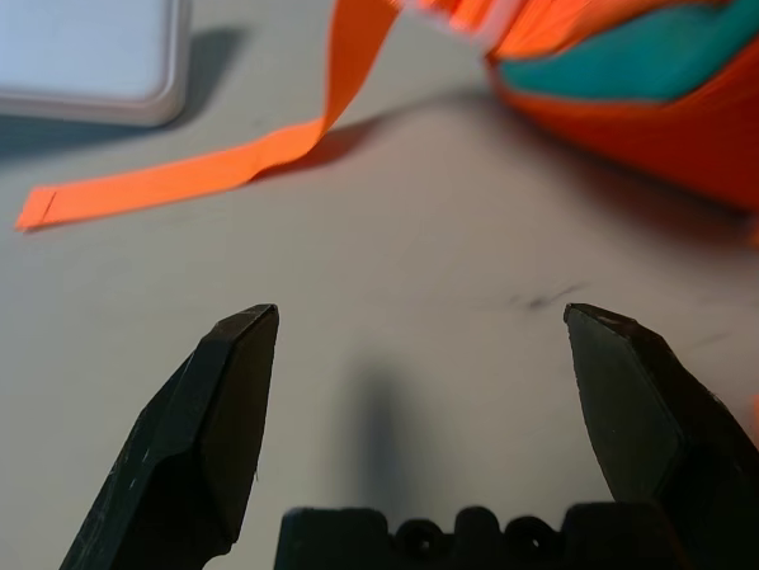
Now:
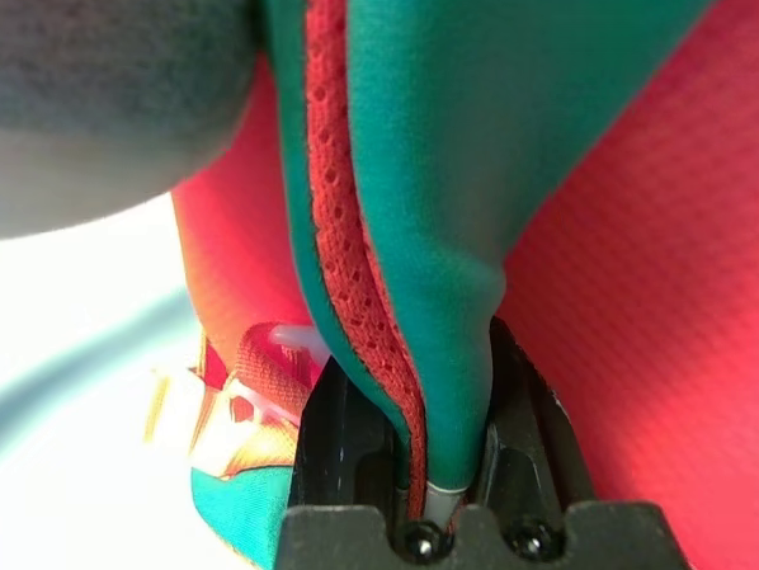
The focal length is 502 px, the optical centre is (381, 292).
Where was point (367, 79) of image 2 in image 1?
moved
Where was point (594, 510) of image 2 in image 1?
on the gripper
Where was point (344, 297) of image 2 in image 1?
moved
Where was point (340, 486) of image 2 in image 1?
moved
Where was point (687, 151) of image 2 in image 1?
out of view
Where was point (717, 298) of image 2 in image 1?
out of view
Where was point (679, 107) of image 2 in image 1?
out of view
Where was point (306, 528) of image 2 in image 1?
on the gripper
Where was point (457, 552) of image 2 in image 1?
on the gripper
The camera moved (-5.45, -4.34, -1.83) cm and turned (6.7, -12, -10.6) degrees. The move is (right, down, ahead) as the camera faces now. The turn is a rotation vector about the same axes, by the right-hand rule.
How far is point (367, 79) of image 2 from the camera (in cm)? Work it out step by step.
Same point in image 1: it moved, so can't triangulate
Depth by eye: about 5.8 cm
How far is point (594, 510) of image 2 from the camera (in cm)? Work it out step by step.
Same point in image 1: it moves with the camera, so can't triangulate
Depth by eye: about 6.4 cm
